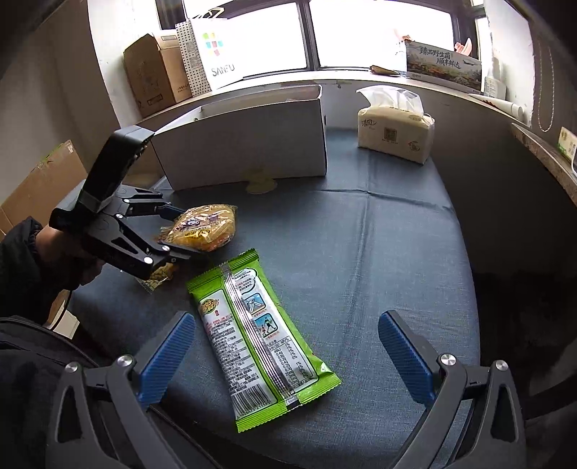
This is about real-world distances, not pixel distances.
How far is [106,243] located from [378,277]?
23.9cm

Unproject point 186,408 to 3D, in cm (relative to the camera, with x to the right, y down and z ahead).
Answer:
(-8.0, 13.0, 13.4)

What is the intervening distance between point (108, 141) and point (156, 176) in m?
0.860

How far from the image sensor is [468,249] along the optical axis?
1.847 feet

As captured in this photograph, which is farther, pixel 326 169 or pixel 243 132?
pixel 326 169

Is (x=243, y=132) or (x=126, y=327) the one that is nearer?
(x=126, y=327)

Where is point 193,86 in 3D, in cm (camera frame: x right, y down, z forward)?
(-40.0, -71.7, 71.7)

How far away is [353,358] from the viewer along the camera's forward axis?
14.9 centimetres

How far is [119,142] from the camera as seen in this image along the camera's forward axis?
118mm

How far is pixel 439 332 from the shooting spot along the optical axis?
5.69 inches

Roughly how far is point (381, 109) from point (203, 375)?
0.460m

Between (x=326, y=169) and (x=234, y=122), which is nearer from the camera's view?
(x=234, y=122)

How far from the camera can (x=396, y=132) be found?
31.1cm

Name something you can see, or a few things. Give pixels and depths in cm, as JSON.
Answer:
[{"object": "small yellow jelly cup", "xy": [261, 184], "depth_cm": 32.8}, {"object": "yellow bag", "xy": [206, 226], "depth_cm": 21.7}, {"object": "tissue pack", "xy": [394, 129], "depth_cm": 30.8}, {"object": "green snack packet", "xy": [257, 339], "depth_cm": 15.6}, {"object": "grey box", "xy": [245, 144], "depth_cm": 29.9}]

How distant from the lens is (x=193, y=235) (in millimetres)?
210

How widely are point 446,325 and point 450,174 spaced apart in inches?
19.48

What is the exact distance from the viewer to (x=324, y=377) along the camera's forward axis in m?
0.135

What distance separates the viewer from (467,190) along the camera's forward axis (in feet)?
1.451
